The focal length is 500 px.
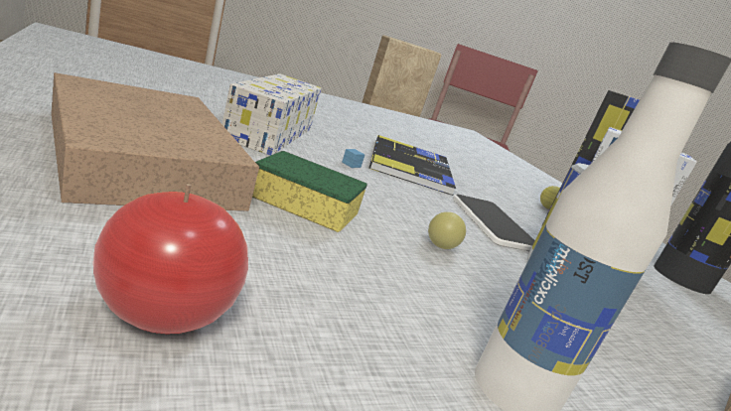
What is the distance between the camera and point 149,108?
51.0 centimetres

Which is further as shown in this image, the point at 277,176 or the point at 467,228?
the point at 467,228

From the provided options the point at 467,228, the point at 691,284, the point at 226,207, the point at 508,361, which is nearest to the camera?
the point at 508,361

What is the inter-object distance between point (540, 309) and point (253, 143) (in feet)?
1.465

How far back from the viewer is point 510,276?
1.700ft

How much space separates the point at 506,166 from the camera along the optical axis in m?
1.058

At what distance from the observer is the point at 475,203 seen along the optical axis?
700mm

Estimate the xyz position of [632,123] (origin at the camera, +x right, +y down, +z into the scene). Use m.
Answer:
(0.145, -0.044, 0.273)

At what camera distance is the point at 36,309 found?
0.270 m

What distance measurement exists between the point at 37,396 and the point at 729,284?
2.860 feet

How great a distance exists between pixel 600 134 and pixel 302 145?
1.338 ft

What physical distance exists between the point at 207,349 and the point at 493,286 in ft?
0.965

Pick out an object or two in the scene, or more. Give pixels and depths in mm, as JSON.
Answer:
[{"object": "bottle", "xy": [596, 245], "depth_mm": 272}, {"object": "ball", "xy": [447, 230], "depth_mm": 508}, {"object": "box", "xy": [269, 111], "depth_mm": 622}]

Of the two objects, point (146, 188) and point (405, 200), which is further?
point (405, 200)

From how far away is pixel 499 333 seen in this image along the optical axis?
1.058 ft

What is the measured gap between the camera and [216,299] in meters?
0.264

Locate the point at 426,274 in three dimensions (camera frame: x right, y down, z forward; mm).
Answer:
(57, 64, 462)

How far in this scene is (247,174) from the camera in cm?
45.0
